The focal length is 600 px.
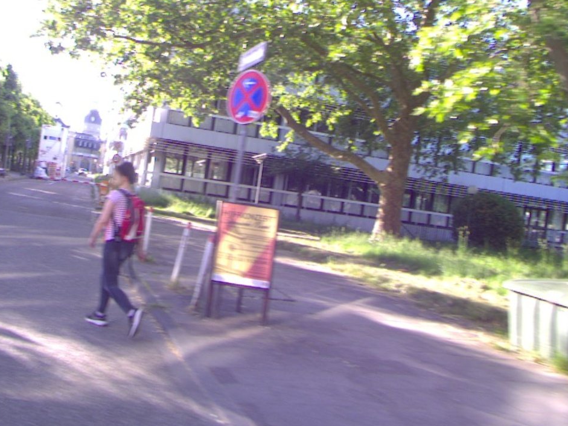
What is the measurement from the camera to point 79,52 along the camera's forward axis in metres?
17.1

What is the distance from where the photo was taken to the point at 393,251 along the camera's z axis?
1796 cm

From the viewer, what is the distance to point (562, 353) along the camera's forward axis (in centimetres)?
664

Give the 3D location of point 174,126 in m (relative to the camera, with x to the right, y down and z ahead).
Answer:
(-6.30, -4.80, 33.54)

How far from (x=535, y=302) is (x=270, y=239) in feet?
10.3

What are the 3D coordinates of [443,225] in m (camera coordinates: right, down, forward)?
(10.34, 0.76, 40.52)

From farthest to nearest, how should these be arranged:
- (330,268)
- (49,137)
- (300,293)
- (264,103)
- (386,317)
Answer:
(49,137)
(330,268)
(300,293)
(386,317)
(264,103)

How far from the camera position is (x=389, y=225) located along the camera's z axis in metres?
20.9

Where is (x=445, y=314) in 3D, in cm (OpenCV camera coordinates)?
(241, 147, 940)

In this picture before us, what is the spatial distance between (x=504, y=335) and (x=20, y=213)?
13.9m

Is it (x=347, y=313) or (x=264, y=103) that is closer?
(x=264, y=103)

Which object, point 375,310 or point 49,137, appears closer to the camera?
point 375,310

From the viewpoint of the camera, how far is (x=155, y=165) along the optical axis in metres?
33.8

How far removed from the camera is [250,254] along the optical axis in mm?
6626

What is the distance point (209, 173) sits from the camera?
3444cm

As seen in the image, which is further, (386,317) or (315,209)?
(315,209)

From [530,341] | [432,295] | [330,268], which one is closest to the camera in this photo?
[530,341]

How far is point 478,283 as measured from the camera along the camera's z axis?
12.7 metres

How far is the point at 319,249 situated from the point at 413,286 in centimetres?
657

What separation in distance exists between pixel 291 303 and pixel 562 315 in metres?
3.27

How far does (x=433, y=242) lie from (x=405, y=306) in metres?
26.0

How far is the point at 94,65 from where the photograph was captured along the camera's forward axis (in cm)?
2273

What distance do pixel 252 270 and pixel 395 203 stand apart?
14.8m
